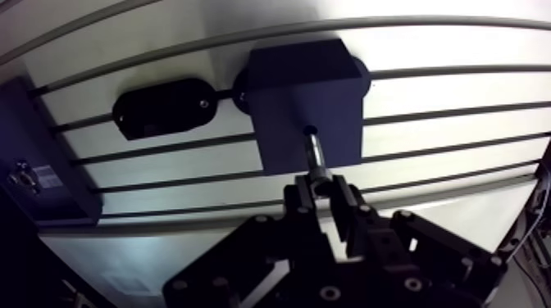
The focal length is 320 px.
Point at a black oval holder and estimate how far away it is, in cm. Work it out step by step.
Location: (164, 107)
Edge pixels: (160, 83), (171, 133)
Apparent size = √((171 - 160)² + (133 - 83)²) = 51 px
Real size ≈ 4.6 cm
Distance = focal length × real size / apparent size = 320 × 4.6 / 51 = 28.9 cm
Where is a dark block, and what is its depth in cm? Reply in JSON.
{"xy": [307, 91], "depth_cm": 19.1}
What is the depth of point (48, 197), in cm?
36.0
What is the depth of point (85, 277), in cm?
50.4
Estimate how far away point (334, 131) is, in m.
0.21
